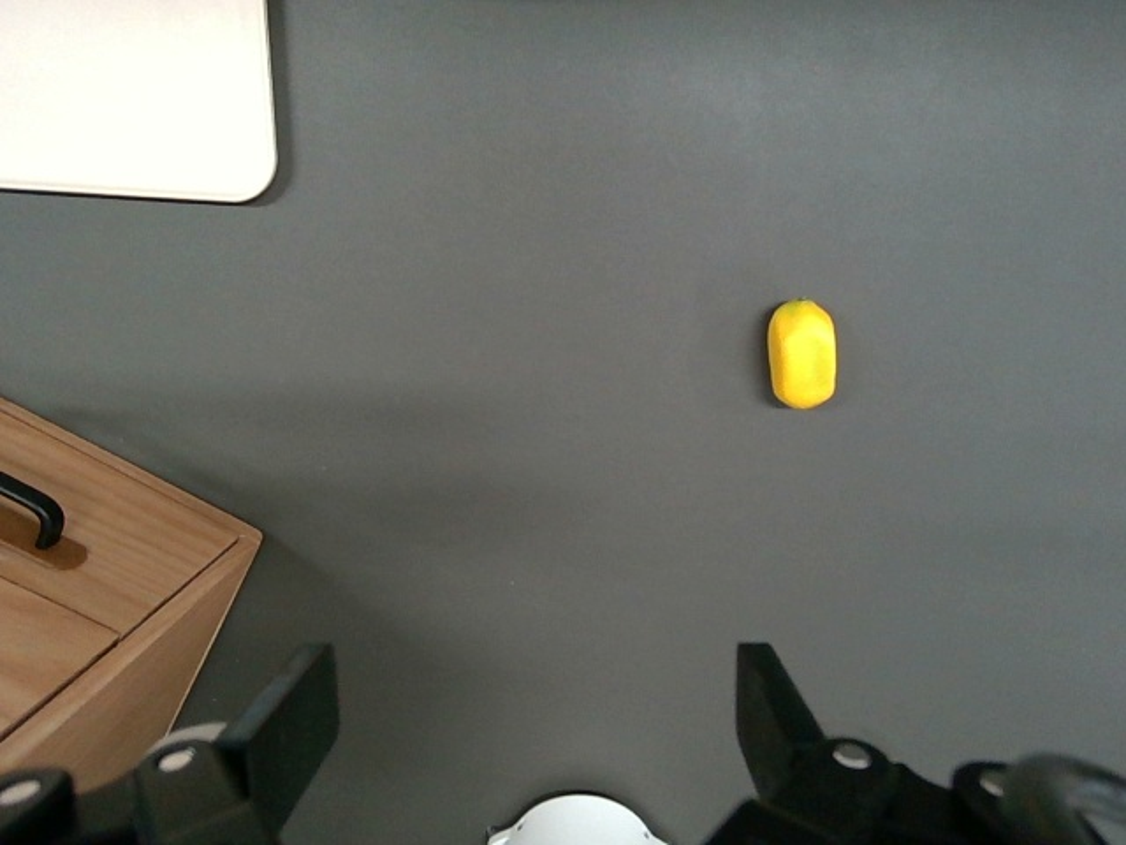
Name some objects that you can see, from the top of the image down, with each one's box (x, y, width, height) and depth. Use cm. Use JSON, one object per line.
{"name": "white rectangular board", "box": [0, 0, 276, 202], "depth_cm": 48.3}
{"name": "yellow block", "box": [767, 299, 70, 111], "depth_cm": 47.7}
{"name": "wooden drawer box", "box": [0, 400, 260, 389], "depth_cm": 41.4}

